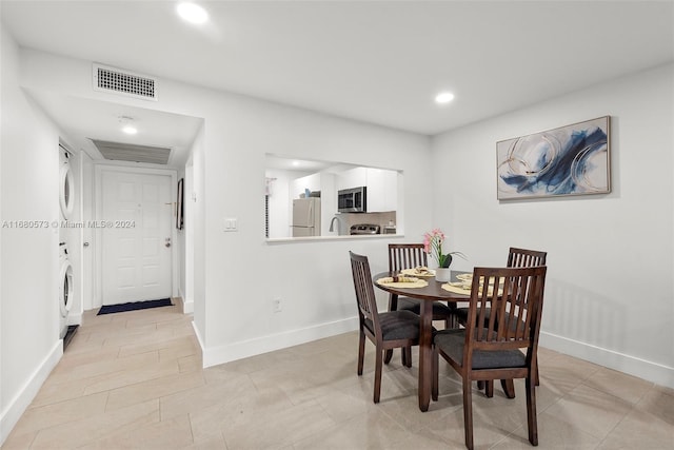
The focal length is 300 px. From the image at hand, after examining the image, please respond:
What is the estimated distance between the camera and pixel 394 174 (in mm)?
4062

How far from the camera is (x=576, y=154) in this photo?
2627mm

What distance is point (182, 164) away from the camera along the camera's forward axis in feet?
14.5

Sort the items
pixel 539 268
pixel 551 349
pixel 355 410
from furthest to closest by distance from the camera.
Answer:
1. pixel 551 349
2. pixel 355 410
3. pixel 539 268

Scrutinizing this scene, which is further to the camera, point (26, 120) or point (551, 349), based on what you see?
point (551, 349)

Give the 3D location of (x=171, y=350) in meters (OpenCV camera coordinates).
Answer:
(-1.57, 1.19, 2.84)

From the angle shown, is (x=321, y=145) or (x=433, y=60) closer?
(x=433, y=60)

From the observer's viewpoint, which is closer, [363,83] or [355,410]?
[355,410]

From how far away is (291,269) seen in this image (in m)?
2.97

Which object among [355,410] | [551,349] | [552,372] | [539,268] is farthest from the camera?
[551,349]

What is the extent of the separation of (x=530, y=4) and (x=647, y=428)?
250 centimetres

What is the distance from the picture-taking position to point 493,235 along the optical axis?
3.35m

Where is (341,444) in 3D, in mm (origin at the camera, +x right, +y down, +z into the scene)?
(26, 1200, 1646)

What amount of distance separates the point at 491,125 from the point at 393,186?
1.33 metres

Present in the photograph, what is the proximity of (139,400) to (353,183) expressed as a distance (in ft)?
12.1

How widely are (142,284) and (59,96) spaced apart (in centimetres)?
322

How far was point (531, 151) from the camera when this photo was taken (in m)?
2.95

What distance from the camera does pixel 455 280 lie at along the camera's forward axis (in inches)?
93.6

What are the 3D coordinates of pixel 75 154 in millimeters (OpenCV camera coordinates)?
(-3068, -827, 3520)

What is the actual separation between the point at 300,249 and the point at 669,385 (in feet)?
10.00

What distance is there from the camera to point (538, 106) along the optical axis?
2.92 m

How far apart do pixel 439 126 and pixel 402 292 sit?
246 centimetres

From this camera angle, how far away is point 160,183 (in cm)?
466
